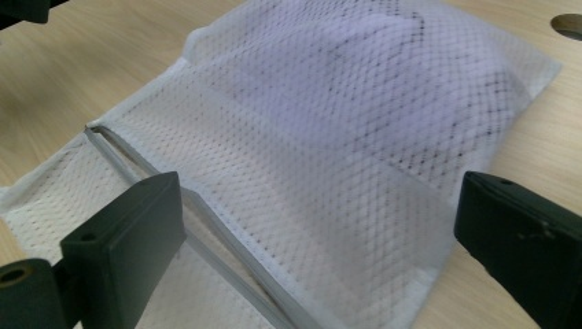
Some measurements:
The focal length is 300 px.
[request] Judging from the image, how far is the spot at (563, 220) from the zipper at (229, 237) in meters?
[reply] 0.16 meters
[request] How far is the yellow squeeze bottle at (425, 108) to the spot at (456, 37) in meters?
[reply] no yellow squeeze bottle in view
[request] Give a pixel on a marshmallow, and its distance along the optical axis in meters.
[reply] not in this picture
